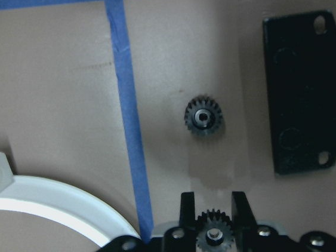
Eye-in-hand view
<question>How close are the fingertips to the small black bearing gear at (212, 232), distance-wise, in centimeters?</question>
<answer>About 1.3 cm straight-line.</answer>
